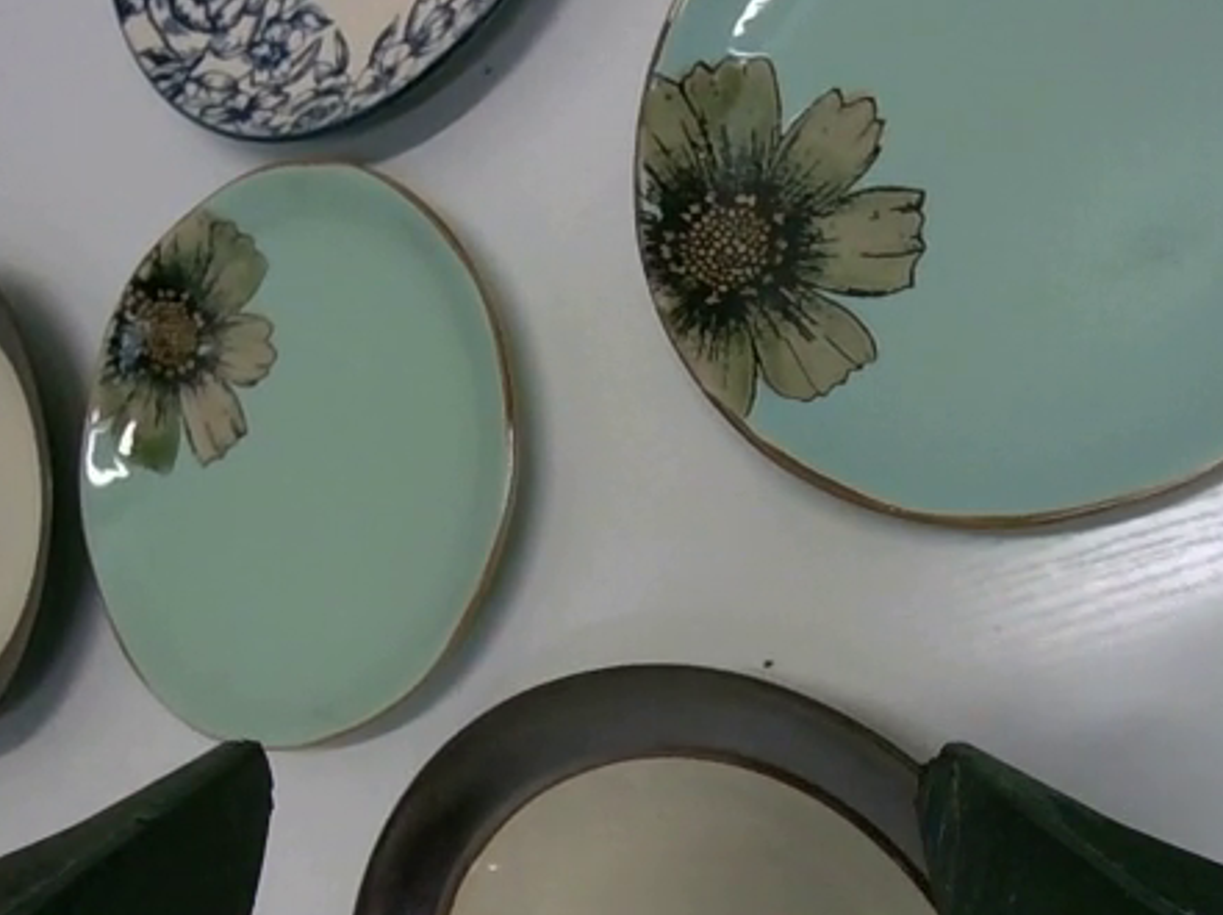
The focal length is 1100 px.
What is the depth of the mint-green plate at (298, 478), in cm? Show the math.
Real size ≈ 19.5 cm
Edge pixels: (298, 167), (298, 744)
Size in pixels = 744 − 167 = 577 px
Distance from the camera = focal length × real size / size in pixels = 1100 × 19.5 / 577 = 37.2 cm
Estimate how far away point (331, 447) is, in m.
0.374
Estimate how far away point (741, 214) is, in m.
0.301
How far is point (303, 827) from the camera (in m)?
0.386
